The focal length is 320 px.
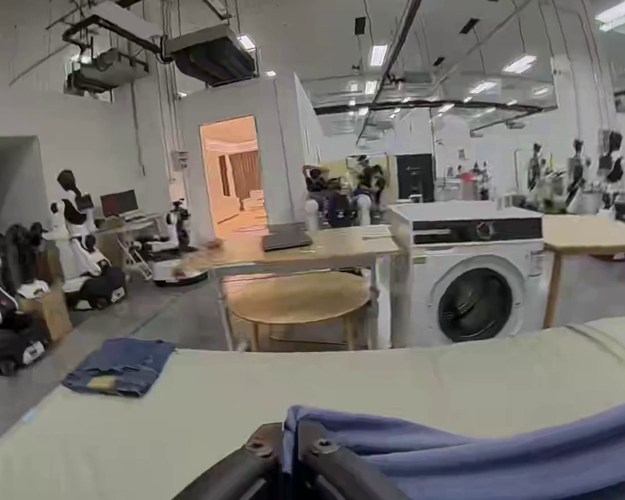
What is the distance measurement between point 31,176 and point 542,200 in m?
8.192

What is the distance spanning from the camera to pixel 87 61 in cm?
377.4

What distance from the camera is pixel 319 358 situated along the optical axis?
0.818 m

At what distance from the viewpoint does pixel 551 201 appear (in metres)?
4.822

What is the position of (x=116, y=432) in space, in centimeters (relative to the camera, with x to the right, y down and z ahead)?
(-39.6, 36.8, 51.0)

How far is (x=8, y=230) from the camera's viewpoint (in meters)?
3.055

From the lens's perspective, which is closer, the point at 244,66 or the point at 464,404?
the point at 464,404

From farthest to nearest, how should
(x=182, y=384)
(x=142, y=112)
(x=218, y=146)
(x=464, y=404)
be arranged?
(x=218, y=146)
(x=142, y=112)
(x=182, y=384)
(x=464, y=404)

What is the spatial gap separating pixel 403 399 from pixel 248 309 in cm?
106.7

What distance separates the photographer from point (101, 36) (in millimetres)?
3749

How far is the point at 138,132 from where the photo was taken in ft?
16.753

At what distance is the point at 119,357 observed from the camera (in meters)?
0.758

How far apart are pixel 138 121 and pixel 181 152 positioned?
3.349 feet

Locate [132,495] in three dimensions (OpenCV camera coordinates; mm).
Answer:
(-285, 392, 366)

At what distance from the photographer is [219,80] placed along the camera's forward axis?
17.523 ft

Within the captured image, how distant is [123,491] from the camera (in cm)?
36.9

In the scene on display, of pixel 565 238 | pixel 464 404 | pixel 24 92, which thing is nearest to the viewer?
pixel 464 404

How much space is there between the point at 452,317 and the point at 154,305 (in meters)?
2.712

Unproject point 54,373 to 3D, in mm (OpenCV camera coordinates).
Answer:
(-1808, 833, 1683)

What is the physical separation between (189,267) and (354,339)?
2.793ft

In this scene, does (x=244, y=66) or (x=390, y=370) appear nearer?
(x=390, y=370)

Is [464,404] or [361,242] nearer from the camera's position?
[464,404]

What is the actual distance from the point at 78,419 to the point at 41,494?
22.4 centimetres
